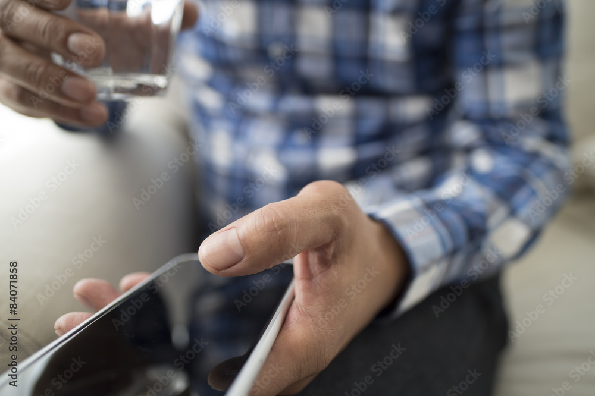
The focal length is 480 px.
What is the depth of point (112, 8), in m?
0.32
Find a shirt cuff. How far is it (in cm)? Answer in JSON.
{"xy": [415, 248], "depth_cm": 36.1}
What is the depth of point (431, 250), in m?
0.37
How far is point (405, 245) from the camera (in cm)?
35.8
